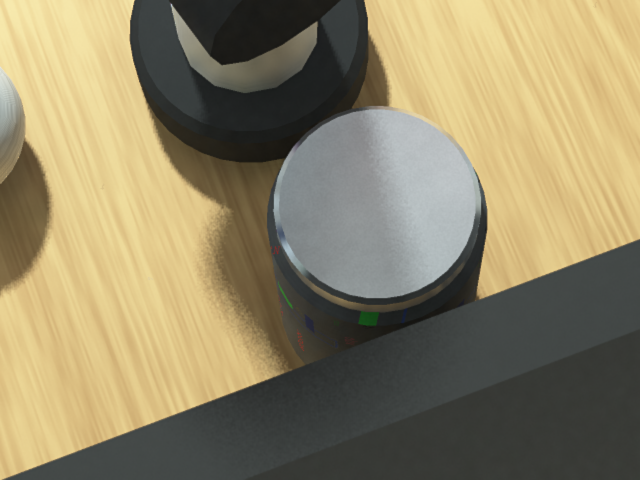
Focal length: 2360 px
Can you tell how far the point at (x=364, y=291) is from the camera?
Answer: 835 millimeters
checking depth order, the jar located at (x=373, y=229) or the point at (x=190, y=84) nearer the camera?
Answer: the jar located at (x=373, y=229)
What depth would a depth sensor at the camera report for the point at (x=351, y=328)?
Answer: 862 millimeters
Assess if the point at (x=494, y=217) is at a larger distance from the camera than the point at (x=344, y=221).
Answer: yes
